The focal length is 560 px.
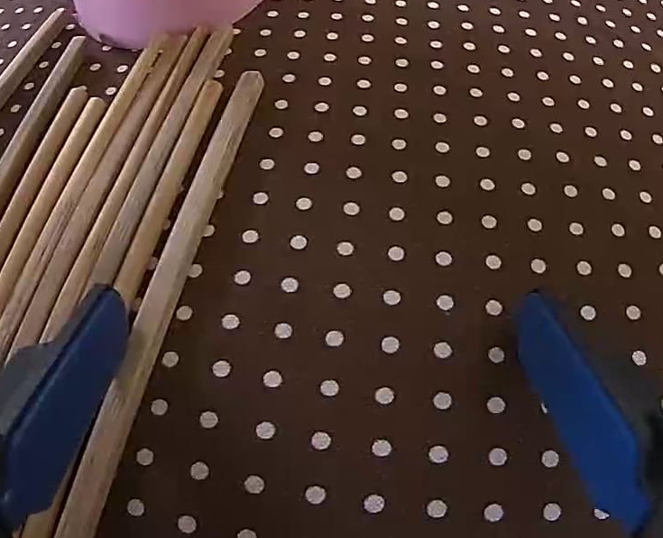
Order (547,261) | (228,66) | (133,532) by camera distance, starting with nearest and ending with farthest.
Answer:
1. (133,532)
2. (547,261)
3. (228,66)

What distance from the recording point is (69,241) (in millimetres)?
126

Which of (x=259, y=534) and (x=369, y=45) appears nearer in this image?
(x=259, y=534)

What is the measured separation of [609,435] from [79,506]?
94 mm

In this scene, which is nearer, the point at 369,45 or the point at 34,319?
the point at 34,319

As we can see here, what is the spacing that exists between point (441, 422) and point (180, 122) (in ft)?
0.332

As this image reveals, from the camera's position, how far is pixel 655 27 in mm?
171

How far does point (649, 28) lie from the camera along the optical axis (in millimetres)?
170

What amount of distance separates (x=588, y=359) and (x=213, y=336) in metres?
0.076

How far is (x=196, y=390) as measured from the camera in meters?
0.113

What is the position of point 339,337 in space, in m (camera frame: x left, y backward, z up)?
(-0.002, -0.119, -0.015)

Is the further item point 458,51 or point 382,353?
point 458,51

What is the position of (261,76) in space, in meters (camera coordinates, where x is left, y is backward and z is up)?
(0.021, -0.159, 0.057)

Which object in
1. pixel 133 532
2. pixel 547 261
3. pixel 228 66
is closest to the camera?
pixel 133 532

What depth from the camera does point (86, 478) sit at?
0.097m

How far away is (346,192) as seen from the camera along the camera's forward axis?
0.138 metres

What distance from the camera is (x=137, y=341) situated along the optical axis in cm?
11.4

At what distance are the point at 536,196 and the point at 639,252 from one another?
3.1 centimetres

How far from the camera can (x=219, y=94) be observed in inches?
5.96

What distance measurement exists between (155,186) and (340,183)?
0.154 ft

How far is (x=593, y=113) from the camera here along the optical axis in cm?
15.0

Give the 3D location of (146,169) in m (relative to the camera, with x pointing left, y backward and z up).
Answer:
(0.047, -0.135, 0.024)

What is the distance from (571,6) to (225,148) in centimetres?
13.9
